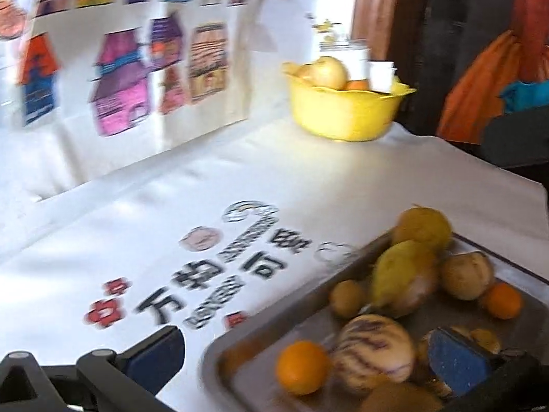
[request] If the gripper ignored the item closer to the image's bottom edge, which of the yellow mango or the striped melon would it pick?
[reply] the yellow mango
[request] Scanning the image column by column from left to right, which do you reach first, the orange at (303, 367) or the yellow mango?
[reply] the orange
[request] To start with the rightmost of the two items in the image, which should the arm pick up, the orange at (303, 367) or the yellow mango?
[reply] the yellow mango
